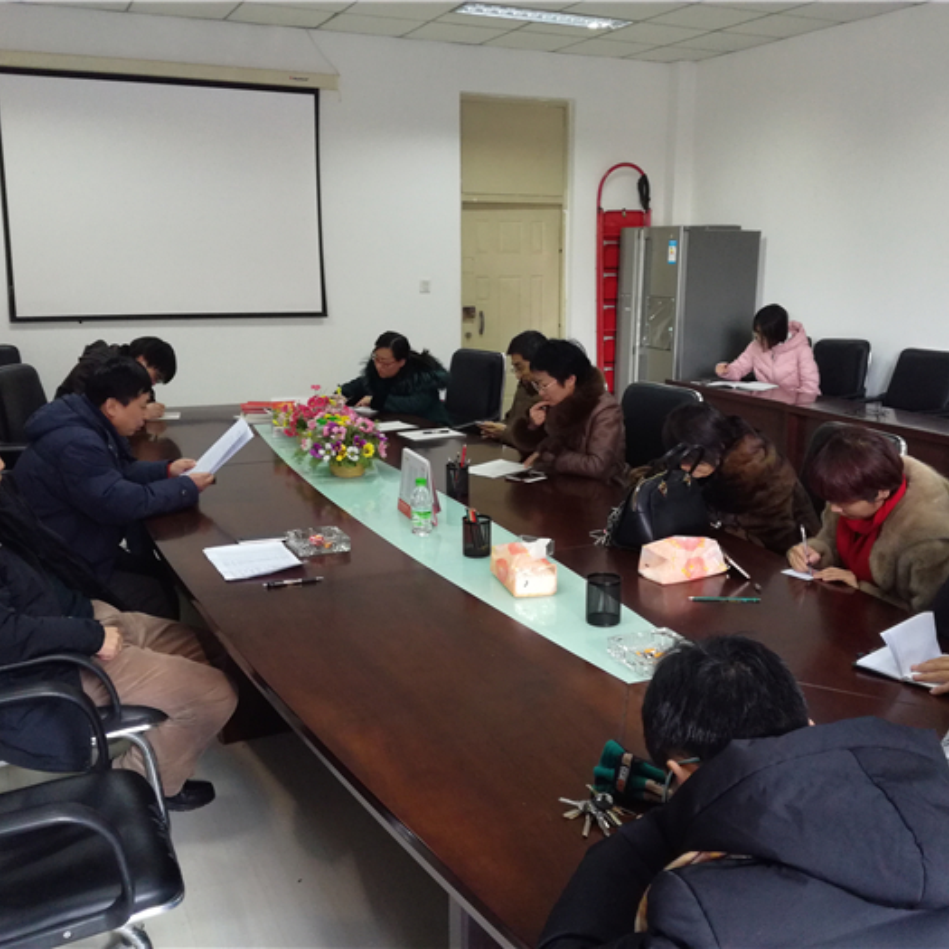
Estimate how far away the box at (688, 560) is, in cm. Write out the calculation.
Edge pixels: (638, 571), (724, 554)
Actual span ≈ 24.1 cm
Span in pixels = √((724 - 638)² + (571 - 554)²) = 88 px
Focal length ≈ 990 px
Distance = focal length × actual span / span in pixels = 990 × 24.1 / 88 = 271.1 cm
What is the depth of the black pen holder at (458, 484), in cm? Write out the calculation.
Edge pixels: (455, 458), (455, 499)
Actual span ≈ 14.2 cm
Span in pixels = 499 - 458 = 41 px
Distance = focal length × actual span / span in pixels = 990 × 14.2 / 41 = 342.9 cm
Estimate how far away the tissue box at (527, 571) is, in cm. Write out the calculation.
Edge pixels: (490, 568), (556, 568)
Actual span ≈ 17.6 cm
Span in pixels = 556 - 490 = 66 px
Distance = focal length × actual span / span in pixels = 990 × 17.6 / 66 = 264.0 cm
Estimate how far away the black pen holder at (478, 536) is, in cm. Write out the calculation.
Edge pixels: (476, 514), (476, 558)
Actual span ≈ 12.6 cm
Span in pixels = 558 - 514 = 44 px
Distance = focal length × actual span / span in pixels = 990 × 12.6 / 44 = 283.5 cm
